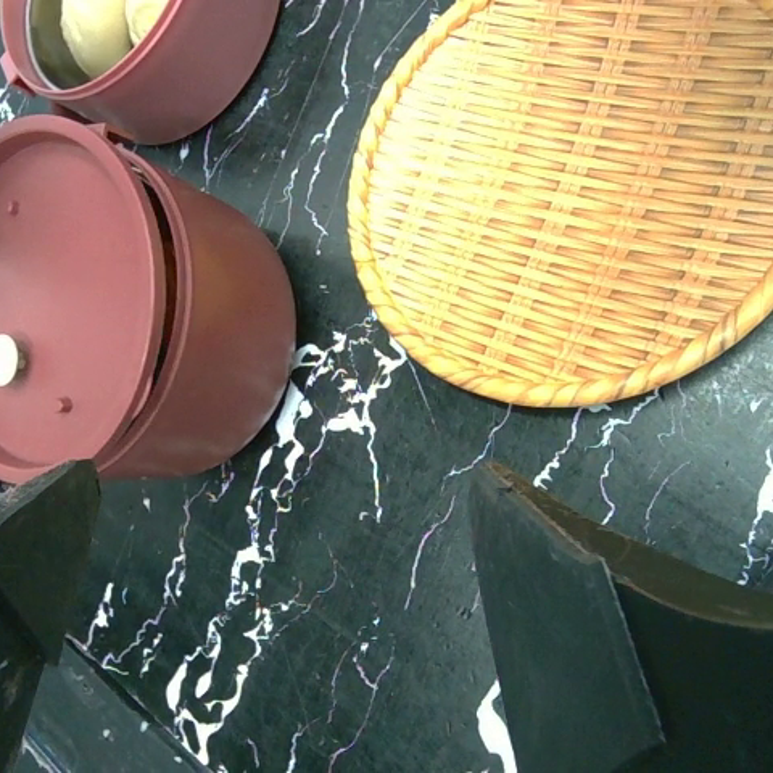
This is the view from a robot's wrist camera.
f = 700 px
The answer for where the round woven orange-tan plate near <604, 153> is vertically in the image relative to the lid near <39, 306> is up.
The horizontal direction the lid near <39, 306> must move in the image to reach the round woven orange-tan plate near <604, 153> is right.
